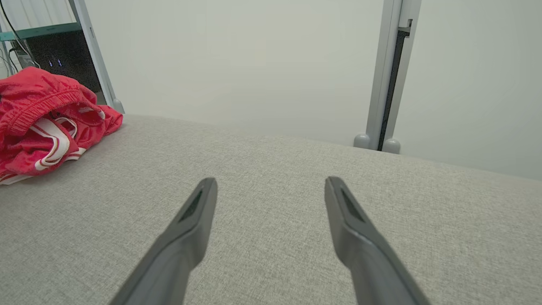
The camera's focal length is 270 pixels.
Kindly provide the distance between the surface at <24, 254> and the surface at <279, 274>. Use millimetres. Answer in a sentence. That's roughly 215 millimetres.
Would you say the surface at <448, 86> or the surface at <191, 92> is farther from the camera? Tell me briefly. the surface at <191, 92>
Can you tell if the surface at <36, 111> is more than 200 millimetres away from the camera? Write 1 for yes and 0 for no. 1
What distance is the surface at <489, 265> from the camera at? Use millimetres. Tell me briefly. Looks like 187 millimetres.
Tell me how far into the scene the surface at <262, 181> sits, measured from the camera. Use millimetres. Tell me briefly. Roughly 285 millimetres from the viewpoint.
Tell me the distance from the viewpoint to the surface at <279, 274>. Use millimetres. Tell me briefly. Around 183 millimetres.
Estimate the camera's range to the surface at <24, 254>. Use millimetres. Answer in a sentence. I'd say 211 millimetres.
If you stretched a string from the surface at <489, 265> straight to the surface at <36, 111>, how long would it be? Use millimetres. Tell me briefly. Around 474 millimetres.
